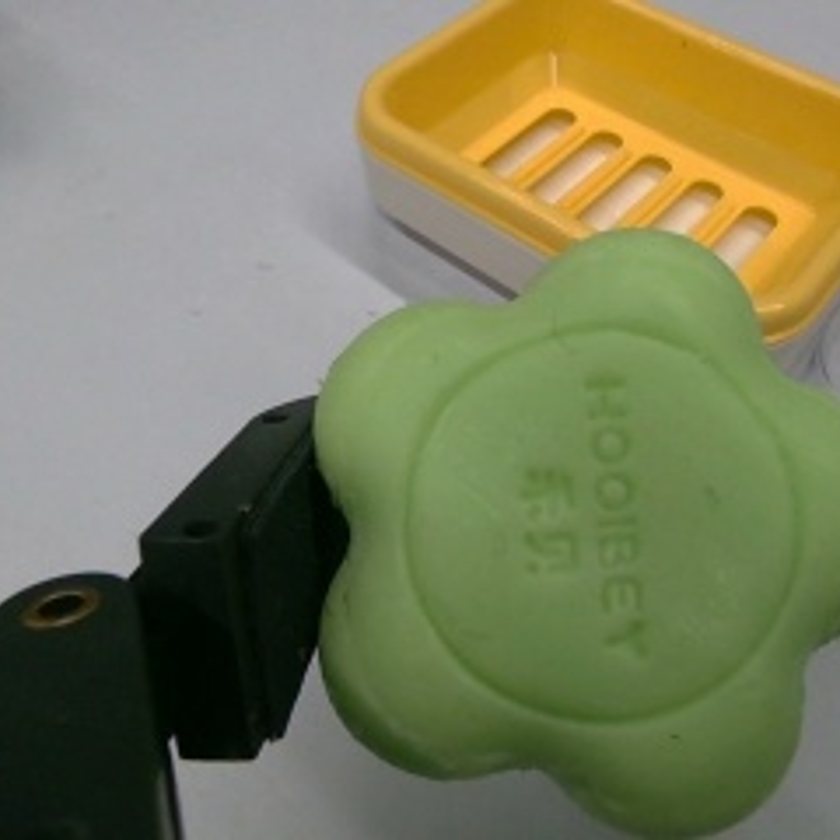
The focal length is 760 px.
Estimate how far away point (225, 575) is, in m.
0.07
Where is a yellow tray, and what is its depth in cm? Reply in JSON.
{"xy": [572, 117], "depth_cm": 23.5}
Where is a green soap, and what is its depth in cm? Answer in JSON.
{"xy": [624, 502], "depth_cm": 6.8}
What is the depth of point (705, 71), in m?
0.21
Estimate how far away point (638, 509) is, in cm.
6.8
